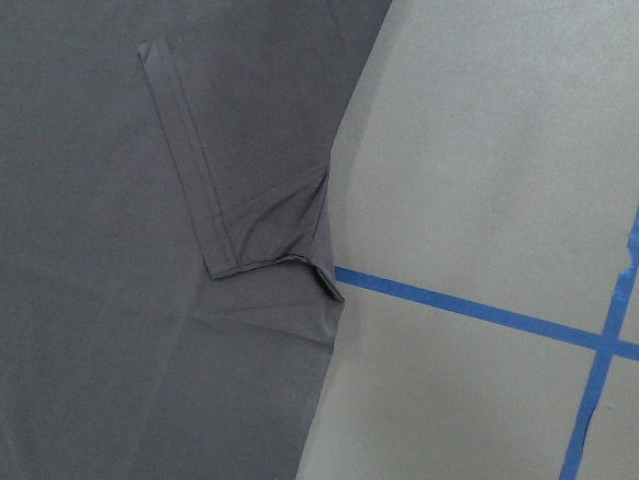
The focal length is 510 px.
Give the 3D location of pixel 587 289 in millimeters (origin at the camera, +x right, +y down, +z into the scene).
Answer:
(167, 31, 319)

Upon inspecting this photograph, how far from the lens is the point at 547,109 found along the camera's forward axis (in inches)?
12.67

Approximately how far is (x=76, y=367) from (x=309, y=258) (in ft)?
0.636

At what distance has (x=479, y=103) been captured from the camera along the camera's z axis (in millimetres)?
328

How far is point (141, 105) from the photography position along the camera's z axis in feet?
1.185

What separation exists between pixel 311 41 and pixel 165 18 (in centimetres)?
10.7

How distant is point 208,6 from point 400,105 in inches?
5.98

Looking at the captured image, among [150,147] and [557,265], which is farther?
[150,147]

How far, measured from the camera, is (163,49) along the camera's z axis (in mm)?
358

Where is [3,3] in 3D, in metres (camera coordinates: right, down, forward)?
(-0.238, -0.178, 0.377)

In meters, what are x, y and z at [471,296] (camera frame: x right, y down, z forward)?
(0.098, 0.036, 0.330)

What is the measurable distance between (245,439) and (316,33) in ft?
0.929

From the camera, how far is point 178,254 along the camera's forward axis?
0.358 m

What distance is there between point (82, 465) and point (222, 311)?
159 mm

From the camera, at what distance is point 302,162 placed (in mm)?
343

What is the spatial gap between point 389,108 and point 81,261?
246 mm

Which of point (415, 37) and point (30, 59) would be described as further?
point (30, 59)

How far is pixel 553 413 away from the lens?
1.060ft

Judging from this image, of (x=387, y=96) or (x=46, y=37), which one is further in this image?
(x=46, y=37)

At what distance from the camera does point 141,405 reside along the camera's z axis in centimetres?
36.4

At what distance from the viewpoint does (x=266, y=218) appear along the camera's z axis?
0.346 metres
